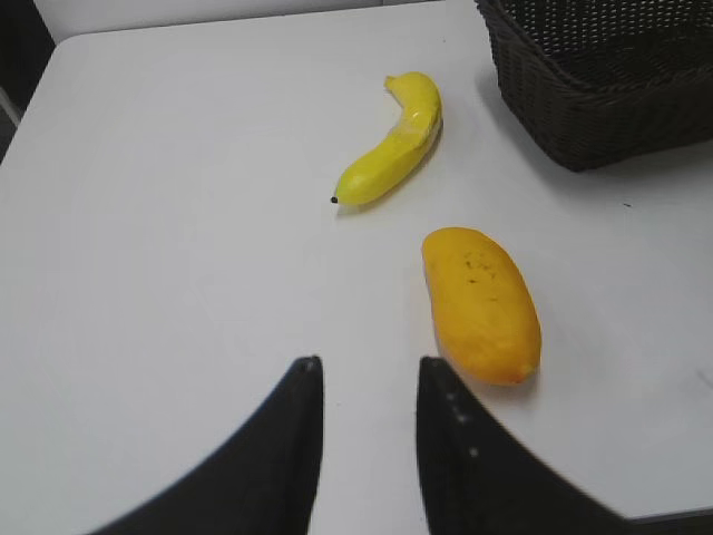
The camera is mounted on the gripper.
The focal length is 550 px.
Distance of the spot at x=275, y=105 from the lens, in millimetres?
roughly 523 mm
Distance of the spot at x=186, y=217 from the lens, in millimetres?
roughly 432 mm
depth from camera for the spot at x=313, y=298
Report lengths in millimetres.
roughly 382 mm
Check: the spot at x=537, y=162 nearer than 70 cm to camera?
yes
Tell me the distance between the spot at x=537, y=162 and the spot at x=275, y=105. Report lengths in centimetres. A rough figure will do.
roughly 25 cm
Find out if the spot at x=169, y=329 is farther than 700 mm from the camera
no
